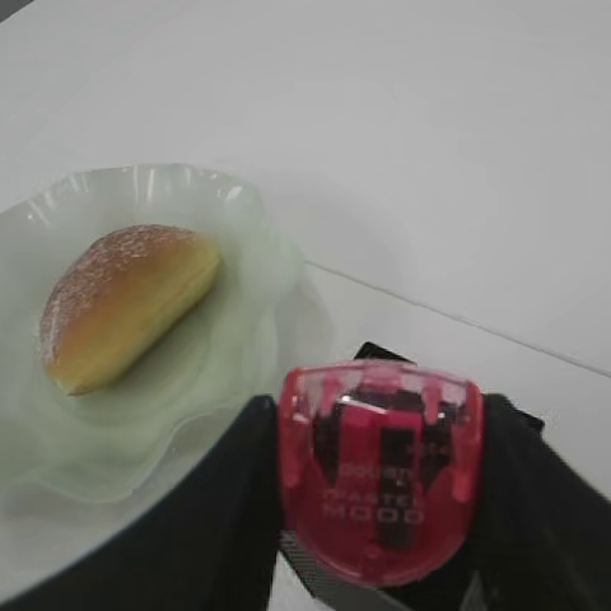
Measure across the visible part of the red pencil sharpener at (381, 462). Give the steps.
Physical size ≈ 4.0 cm
Edges: (381, 359), (381, 586)
Size in the image = 586 - 359 = 227 px
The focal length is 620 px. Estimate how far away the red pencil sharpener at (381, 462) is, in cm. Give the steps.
Distance from the camera = focal length × physical size / size in the image = 620 × 4.0 / 227 = 10.9 cm
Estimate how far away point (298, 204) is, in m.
0.450
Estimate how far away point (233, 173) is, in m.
0.478
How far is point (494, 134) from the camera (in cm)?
47.5
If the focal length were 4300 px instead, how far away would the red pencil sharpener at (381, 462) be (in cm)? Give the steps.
Distance from the camera = focal length × physical size / size in the image = 4300 × 4.0 / 227 = 75.8 cm
